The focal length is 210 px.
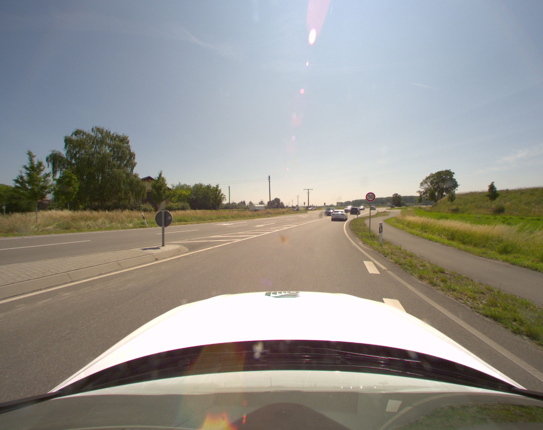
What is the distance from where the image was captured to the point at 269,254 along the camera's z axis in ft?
24.2

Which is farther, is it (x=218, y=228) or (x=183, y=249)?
(x=218, y=228)

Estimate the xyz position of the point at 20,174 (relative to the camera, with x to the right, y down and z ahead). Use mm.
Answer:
(-18574, -2961, 16410)

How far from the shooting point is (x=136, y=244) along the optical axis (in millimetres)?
9236

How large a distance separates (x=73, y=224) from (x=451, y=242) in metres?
25.1

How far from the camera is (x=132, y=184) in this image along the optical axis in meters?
39.9

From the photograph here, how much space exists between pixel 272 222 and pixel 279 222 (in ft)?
5.42

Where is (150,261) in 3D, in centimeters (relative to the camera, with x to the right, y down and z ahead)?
(-345, 133, 626)

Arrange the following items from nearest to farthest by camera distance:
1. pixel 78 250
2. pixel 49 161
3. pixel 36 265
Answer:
pixel 36 265
pixel 78 250
pixel 49 161

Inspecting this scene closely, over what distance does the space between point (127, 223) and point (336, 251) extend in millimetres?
18740

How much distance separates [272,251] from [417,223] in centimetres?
1700

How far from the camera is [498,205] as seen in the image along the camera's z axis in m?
43.6

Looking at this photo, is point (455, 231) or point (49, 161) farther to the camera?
point (49, 161)

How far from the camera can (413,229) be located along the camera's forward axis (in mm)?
18668

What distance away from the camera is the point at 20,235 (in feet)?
41.2

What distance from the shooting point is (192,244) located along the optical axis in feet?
30.3

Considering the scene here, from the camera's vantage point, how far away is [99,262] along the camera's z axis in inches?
219

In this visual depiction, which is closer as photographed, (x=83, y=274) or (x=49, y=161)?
(x=83, y=274)

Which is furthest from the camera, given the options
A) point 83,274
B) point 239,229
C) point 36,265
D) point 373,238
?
point 239,229

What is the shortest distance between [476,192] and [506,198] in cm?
982

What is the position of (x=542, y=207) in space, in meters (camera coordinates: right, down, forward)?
(47.66, -1.39, 35.45)

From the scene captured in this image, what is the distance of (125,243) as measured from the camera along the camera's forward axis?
9.09 m

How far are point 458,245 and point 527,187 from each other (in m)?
56.4
